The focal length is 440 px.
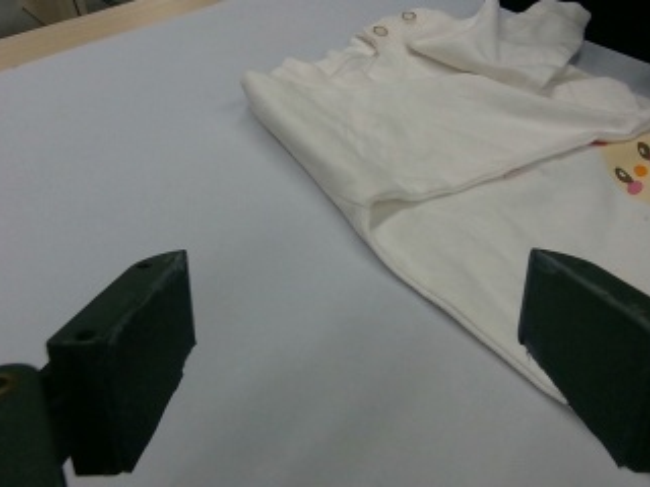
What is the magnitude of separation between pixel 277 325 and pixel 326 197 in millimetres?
86

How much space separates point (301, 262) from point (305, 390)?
0.218 ft

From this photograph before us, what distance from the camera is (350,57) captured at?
0.344 metres

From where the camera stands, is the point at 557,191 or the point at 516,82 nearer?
the point at 557,191

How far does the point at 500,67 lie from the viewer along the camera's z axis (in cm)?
34.9

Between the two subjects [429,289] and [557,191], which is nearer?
[429,289]

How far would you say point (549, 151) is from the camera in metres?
0.286

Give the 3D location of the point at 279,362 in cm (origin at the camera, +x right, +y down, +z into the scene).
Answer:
(-2.0, 5.1, 19.0)

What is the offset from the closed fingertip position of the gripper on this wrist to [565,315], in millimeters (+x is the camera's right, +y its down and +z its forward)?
(38, 8, -26)

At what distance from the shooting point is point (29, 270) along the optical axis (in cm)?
21.1

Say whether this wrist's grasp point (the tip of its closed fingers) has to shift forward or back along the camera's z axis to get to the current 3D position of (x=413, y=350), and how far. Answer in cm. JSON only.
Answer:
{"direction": "forward", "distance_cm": 8.5}

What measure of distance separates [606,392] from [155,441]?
0.503 feet

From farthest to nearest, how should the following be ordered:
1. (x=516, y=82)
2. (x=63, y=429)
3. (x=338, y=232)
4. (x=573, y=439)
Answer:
(x=516, y=82) > (x=338, y=232) > (x=573, y=439) > (x=63, y=429)

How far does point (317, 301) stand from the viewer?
0.210 m

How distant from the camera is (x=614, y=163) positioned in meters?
0.282

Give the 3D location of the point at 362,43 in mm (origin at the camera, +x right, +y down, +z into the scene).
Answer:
(31, -165, 361)

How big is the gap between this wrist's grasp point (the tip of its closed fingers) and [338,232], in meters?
0.127

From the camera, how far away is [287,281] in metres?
0.217

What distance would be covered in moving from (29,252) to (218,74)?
7.40 inches

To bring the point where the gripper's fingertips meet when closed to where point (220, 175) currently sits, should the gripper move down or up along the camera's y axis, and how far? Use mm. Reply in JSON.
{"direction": "up", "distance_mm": 47}

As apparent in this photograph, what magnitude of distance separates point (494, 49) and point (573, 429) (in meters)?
0.310

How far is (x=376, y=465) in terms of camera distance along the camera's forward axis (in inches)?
6.53

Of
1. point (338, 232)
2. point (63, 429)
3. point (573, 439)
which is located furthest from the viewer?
point (338, 232)

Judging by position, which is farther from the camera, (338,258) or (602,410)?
(338,258)

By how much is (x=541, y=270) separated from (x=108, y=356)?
0.084 meters

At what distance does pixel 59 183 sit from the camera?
0.249 m

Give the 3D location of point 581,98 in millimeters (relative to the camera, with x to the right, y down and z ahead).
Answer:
(196, -111, 336)
